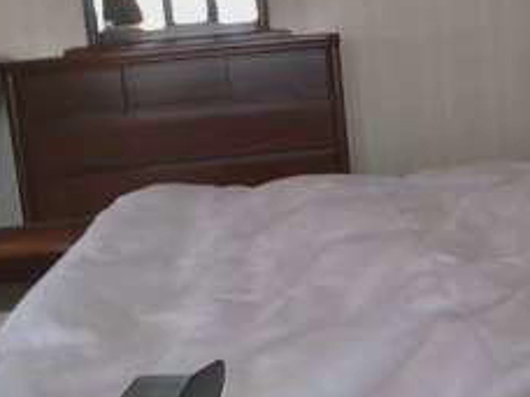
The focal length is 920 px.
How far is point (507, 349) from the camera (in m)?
0.820
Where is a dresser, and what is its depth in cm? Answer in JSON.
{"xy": [110, 121], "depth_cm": 317.2}
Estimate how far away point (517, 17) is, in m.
3.836
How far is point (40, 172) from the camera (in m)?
3.163
